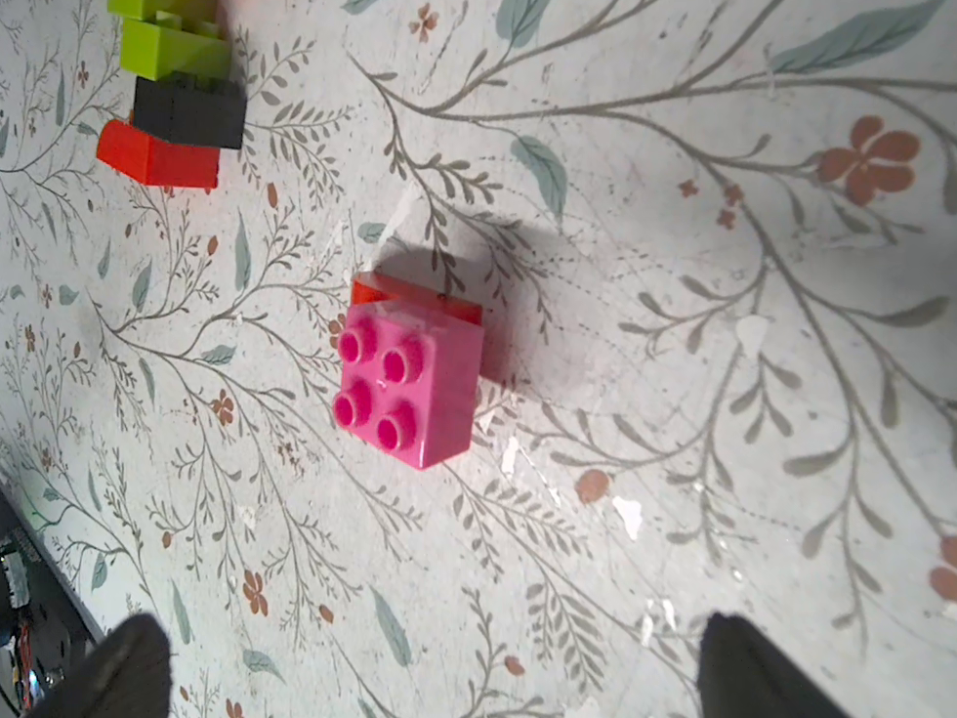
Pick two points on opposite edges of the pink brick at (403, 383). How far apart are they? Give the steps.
Actual size ≈ 3.6 cm
Edge pixels: (341, 376), (476, 392)
Size in pixels = √((476 − 341)² + (392 − 376)²) = 136 px
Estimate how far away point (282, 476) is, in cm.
26.4
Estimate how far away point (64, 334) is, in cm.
41.0
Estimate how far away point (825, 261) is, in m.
0.134
